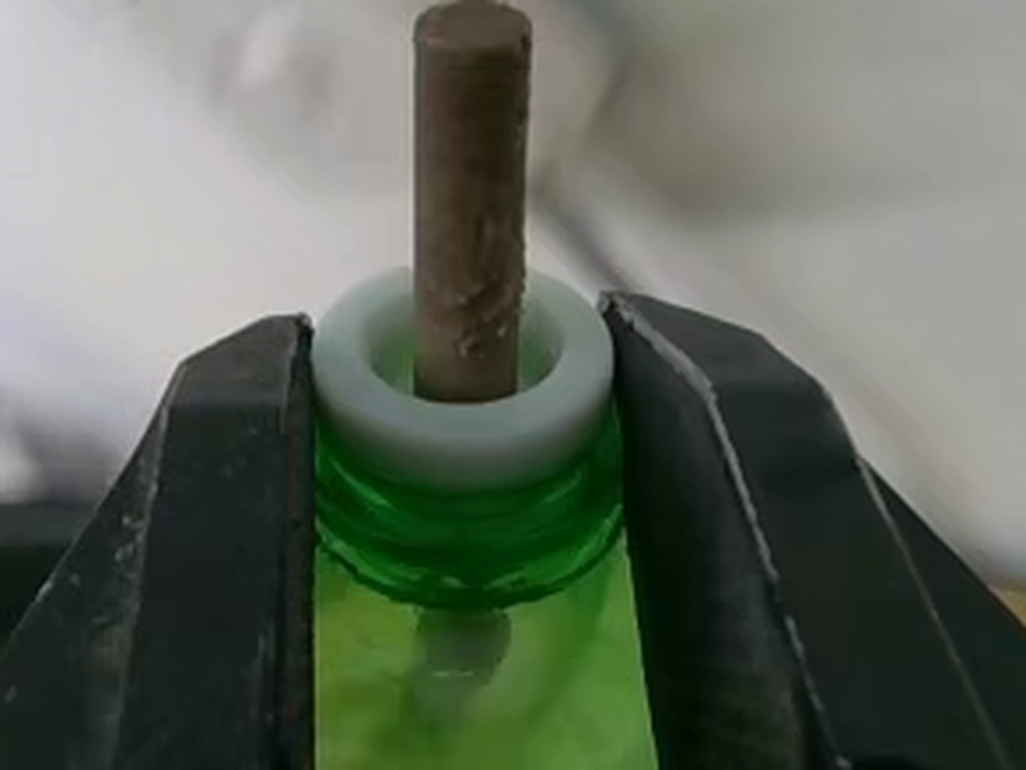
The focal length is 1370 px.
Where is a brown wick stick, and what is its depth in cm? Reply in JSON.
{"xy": [470, 43], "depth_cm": 8.0}
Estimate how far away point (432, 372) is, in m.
0.091
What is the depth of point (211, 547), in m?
0.069
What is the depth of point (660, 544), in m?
0.084
